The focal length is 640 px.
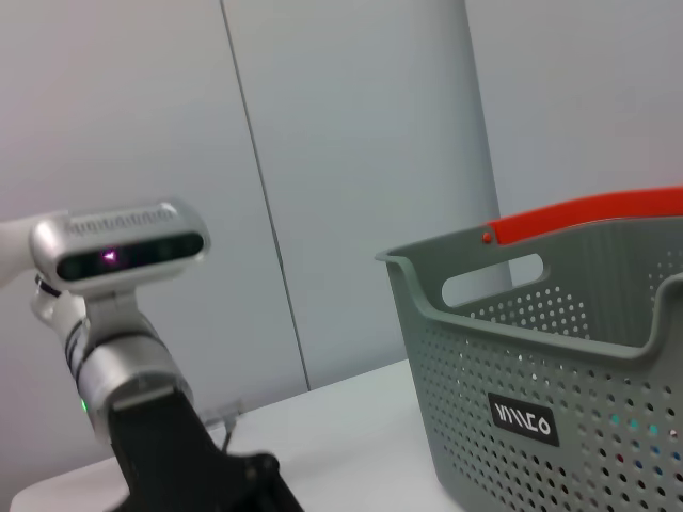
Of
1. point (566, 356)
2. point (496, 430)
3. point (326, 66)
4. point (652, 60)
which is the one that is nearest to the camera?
point (566, 356)

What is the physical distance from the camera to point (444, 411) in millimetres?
474

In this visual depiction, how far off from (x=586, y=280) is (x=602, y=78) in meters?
0.242

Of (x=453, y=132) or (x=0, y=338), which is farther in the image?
(x=453, y=132)

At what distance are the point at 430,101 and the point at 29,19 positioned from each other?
20.60 inches

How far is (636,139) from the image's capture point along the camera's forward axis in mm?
677

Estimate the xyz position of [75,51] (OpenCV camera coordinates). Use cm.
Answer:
(-32.4, -24.5, 77.5)

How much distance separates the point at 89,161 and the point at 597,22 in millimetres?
600

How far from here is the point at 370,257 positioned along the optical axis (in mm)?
922

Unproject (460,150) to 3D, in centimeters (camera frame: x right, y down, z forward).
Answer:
(16.6, -15.9, 95.8)

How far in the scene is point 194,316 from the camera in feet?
2.762

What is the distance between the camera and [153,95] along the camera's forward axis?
0.808 m

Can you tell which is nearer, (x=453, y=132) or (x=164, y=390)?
(x=164, y=390)

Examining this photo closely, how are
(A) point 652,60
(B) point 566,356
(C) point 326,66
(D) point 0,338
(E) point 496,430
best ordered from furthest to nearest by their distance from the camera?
(C) point 326,66
(D) point 0,338
(A) point 652,60
(E) point 496,430
(B) point 566,356

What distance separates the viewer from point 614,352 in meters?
0.299

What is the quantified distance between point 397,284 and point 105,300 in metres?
0.206

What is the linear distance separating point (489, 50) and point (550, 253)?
39.5cm

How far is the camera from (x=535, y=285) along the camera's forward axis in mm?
595

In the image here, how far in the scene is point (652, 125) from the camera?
65.3cm

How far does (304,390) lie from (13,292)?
0.386m

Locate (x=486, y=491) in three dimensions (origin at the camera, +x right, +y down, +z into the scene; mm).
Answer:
(94, 159, 443)

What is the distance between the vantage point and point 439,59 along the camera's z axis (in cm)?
93.5

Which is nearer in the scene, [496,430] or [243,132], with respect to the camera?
[496,430]
